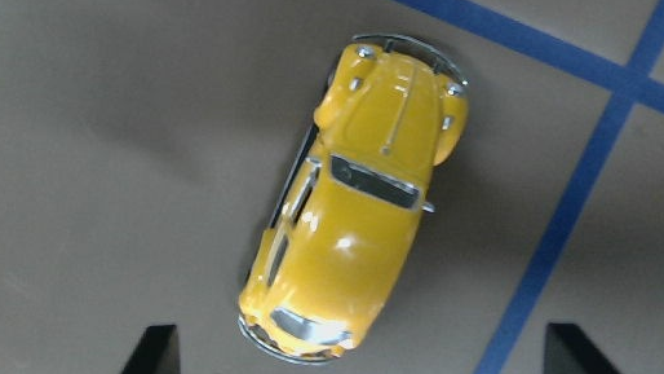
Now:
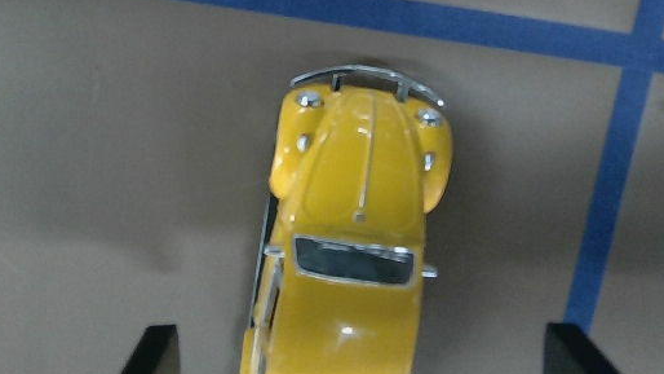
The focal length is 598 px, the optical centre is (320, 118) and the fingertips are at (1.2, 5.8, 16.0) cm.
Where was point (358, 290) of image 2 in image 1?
[373, 203]
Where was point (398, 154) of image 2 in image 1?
[425, 113]
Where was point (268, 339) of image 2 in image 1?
[293, 227]
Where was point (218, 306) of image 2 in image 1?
[247, 207]
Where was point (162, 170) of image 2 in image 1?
[230, 85]
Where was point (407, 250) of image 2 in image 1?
[414, 187]
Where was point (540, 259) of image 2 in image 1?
[510, 231]
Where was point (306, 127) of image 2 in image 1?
[359, 74]
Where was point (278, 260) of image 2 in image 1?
[315, 169]
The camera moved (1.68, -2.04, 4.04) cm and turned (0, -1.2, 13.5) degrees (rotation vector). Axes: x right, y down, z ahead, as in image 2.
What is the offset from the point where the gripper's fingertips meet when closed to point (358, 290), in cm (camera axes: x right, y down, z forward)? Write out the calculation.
Match in image 1: (373, 203)
Lens distortion: small
With the camera's turn undone = (373, 203) rotated by (0, 1.2, -13.5) degrees = (404, 187)
Shift in y = 187 − 290 = -103 px
Pixels from centre = 187 − 118 = 69 px
Depth = (focal length × move down − pixels from centre × move ahead) / shift = (598 × (-2.04) − 69 × 4.04) / (-103) = (-1219.92 − 278.76) / (-103) = -1498.68 / (-103) = 14.6 cm
Right of the camera = (x − centre x) × depth / focal length = (358 − 320) × 14.6 / 598 = 0.9 cm
Down from the camera = (y − centre y) × depth / focal length = (290 − 118) × 14.6 / 598 = 4.2 cm
Offset = (right, down, depth) − fingertips = (0.9, 4.2, 14.6) − (1.2, 5.8, 16.0) = (-0.3, -1.6, -1.4) cm
If I closed now, would that point be between the fingertips? maybe
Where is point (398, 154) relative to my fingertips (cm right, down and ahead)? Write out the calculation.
Match in image 1: (425, 113)
Lens distortion: small
With the camera's turn undone = (425, 113) rotated by (0, 1.2, -13.5) degrees = (434, 87)
Shift in y = 87 − 154 = -67 px
Pixels from centre = 87 − 118 = -31 px
Depth = (focal length × move down − pixels from centre × move ahead) / shift = (598 × (-2.04) − (-31) × 4.04) / (-67) = (-1219.92 − (-125.24)) / (-67) = -1094.68 / (-67) = 16.3 cm
Right of the camera = (x − centre x) × depth / focal length = (398 − 320) × 16.3 / 598 = 2.1 cm
Down from the camera = (y − centre y) × depth / focal length = (154 − 118) × 16.3 / 598 = 1.0 cm
Offset = (right, down, depth) − fingertips = (2.1, 1.0, 16.3) − (1.2, 5.8, 16.0) = (0.9, -4.8, 0.3) cm
If I closed now, would that point be between the fingertips? no
